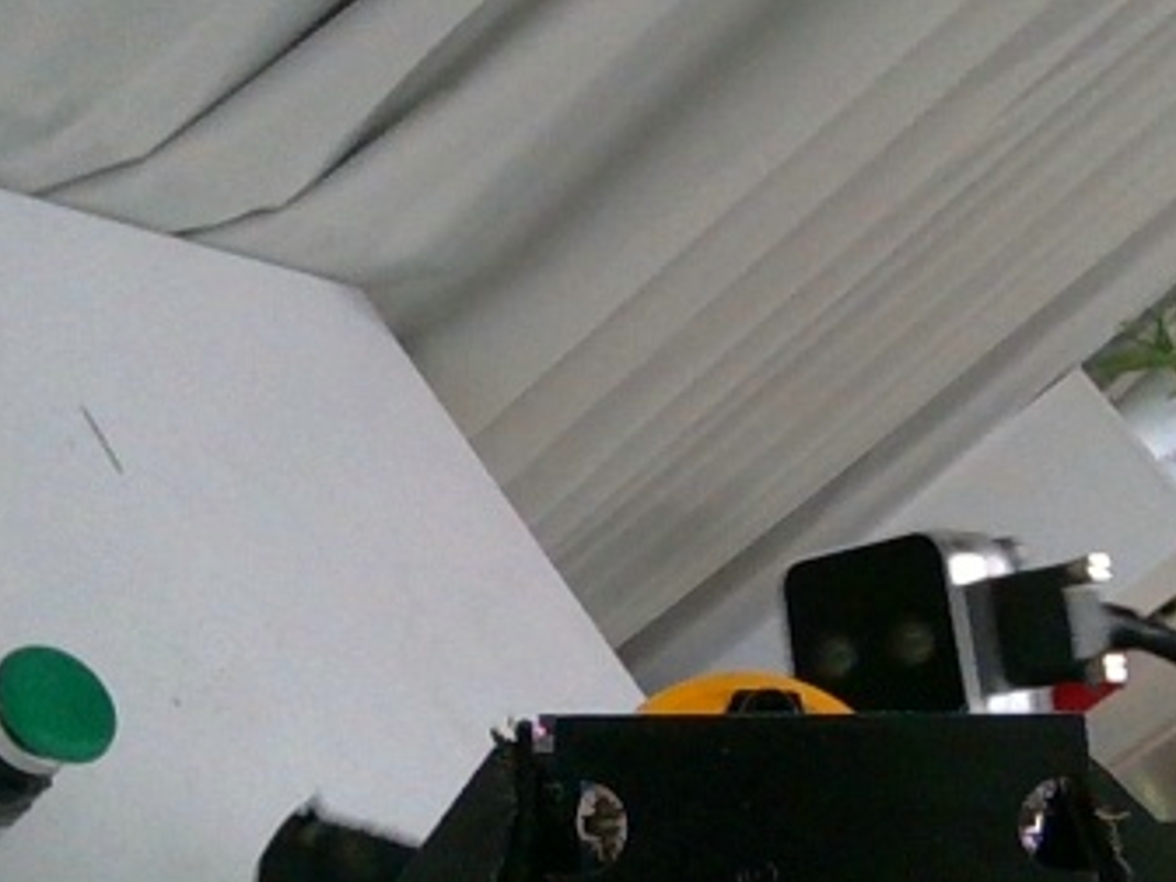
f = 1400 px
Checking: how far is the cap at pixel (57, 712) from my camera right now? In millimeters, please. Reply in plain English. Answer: 388 mm, roughly.
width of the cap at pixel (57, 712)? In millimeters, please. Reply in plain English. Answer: I'd say 37 mm.
